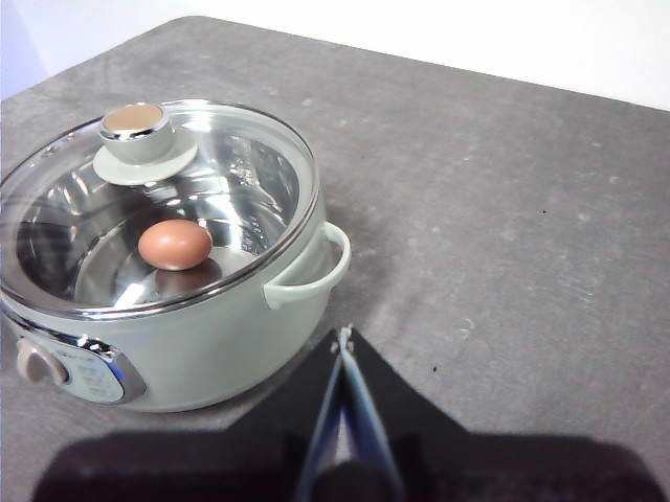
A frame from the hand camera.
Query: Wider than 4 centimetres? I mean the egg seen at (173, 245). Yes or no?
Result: Yes.
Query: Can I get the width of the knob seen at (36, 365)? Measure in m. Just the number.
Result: 0.033
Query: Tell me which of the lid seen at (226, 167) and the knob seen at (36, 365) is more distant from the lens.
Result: lid
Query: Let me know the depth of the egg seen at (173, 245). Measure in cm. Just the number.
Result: 38.9
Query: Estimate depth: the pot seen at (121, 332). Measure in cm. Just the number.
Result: 28.0
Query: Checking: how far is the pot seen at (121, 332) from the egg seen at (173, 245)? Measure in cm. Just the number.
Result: 12.2
